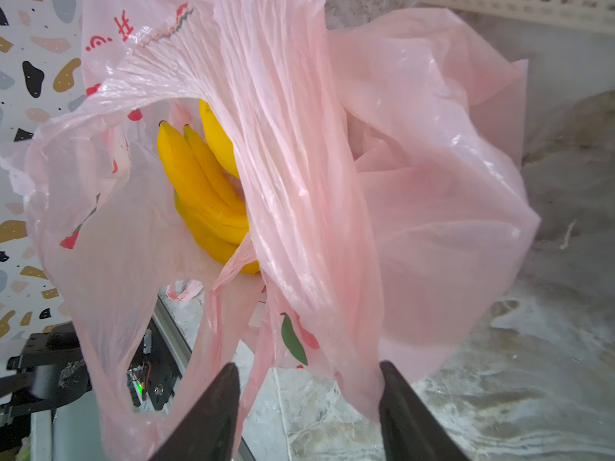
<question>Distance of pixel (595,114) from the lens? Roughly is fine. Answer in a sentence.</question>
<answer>The distance between the lens and pixel (595,114) is 15cm.</answer>
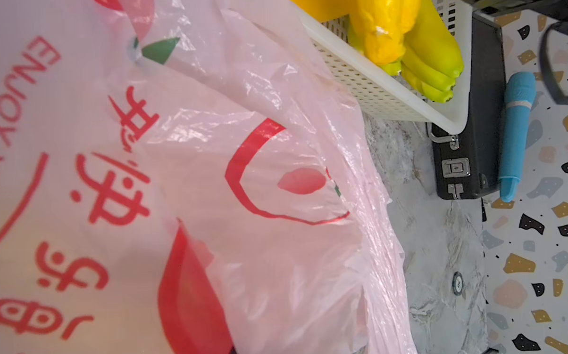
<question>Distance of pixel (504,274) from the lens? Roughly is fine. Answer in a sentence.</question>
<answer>The distance between the lens and pixel (504,274) is 74cm.</answer>
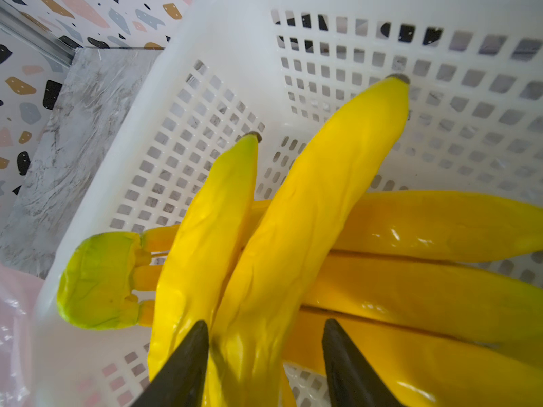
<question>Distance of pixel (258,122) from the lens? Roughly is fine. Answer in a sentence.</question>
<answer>The distance between the lens and pixel (258,122) is 19cm.</answer>
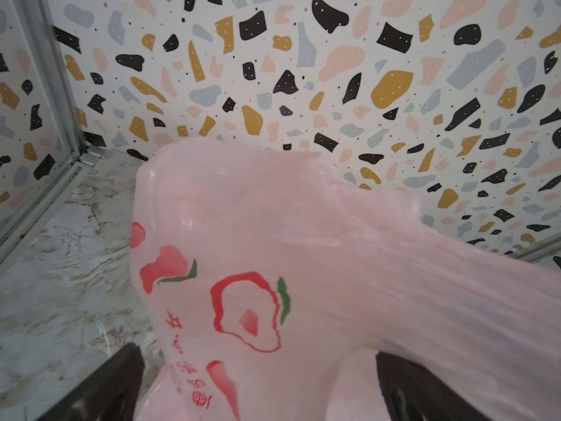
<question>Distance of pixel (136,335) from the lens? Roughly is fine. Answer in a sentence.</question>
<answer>The distance between the lens and pixel (136,335) is 34cm.</answer>
